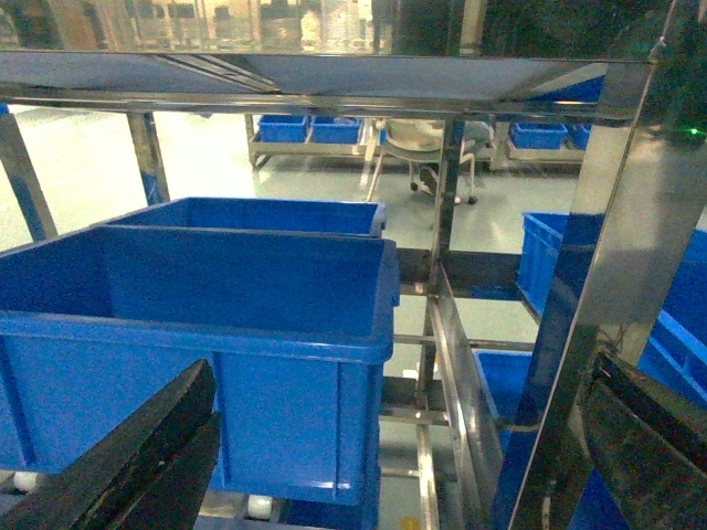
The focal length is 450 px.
how far behind the point at (x=136, y=437), depth-wise, is the point at (x=646, y=210) (m)? No need to be exact. -> 0.11
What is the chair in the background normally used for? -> Sitting on
Tell me the distance from the viewpoint to the point at (x=545, y=271). Use m. No need to be exact. -> 0.85
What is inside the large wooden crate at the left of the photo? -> It's a blue bin, not a wooden crate, and no contents are visible.
How long would a straight line from the shelf near (x=612, y=254) to the point at (x=539, y=345) be (m)? No need to be exact. -> 0.08
Please report the distance between the lens and the shelf near (x=612, y=254). Use m. No need to be exact. -> 0.19
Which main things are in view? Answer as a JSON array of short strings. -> ["blue bins", "metal shelving frame", "chair", "black gripper fingers", "pale floor"]
